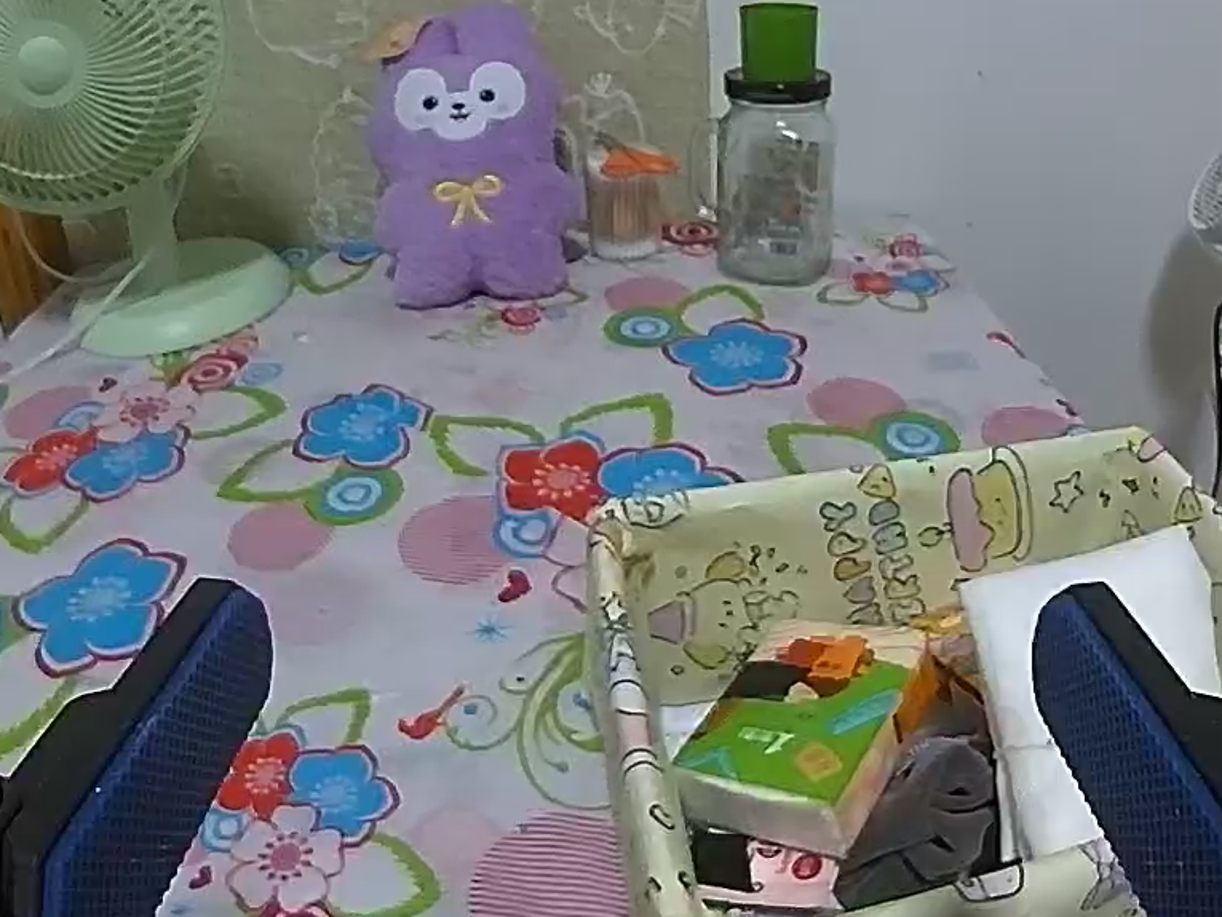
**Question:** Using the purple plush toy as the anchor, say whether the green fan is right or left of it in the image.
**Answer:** left

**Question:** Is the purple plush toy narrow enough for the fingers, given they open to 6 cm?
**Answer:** no

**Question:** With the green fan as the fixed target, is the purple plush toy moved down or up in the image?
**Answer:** up

